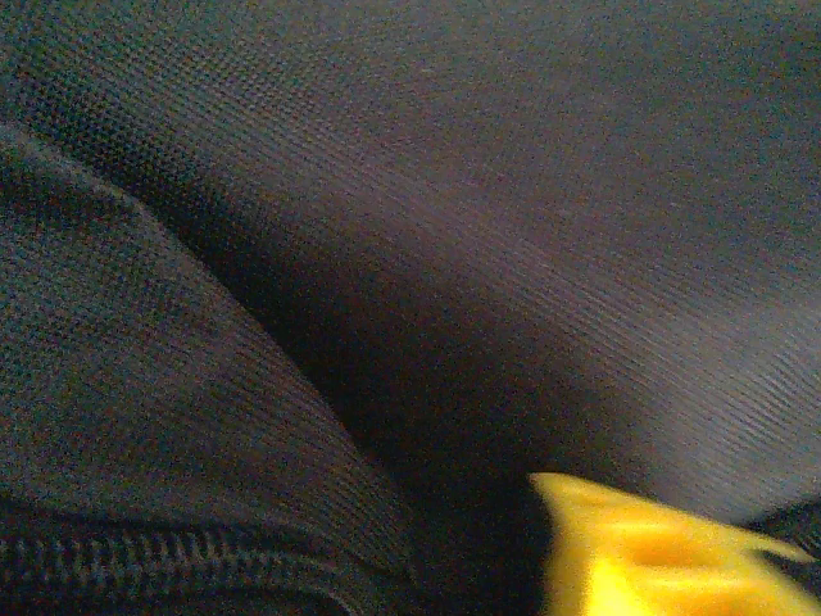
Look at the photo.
side shift to align with the zipper at 154,555: 1.2 inches left
